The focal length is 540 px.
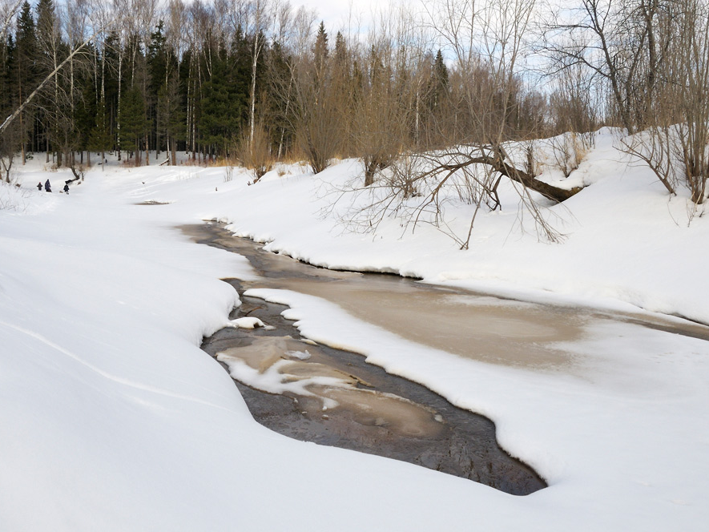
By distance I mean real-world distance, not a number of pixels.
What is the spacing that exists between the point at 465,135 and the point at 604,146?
3.53 m

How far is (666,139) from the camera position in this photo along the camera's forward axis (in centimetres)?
716

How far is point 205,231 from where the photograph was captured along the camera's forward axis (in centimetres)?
1344

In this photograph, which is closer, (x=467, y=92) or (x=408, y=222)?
(x=467, y=92)

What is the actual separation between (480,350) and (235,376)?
212 cm

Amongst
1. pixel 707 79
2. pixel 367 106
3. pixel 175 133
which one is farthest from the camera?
pixel 175 133

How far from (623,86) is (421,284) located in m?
7.64

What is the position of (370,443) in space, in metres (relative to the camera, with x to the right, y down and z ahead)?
(0.09, 1.05, 3.17)

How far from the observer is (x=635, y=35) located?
11240 mm

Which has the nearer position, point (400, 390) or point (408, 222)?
point (400, 390)

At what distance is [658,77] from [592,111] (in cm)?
445

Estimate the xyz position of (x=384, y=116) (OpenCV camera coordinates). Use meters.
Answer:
(0.58, -2.94, 10.59)

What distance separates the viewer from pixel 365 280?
817 cm

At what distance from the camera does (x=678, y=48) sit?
7129 millimetres

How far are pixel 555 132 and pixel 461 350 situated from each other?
8.96m

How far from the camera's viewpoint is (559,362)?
4.45 metres

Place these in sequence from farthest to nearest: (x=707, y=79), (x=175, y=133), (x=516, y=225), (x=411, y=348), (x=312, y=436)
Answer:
(x=175, y=133)
(x=516, y=225)
(x=707, y=79)
(x=411, y=348)
(x=312, y=436)

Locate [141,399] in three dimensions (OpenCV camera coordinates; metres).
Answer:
(-1.07, 0.67, 2.66)

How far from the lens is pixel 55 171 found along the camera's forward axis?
33.4 meters

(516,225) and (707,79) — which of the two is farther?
(516,225)

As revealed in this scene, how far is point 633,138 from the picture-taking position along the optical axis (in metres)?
8.65

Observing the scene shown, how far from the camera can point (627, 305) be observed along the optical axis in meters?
6.17

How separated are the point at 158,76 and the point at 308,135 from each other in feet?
81.4
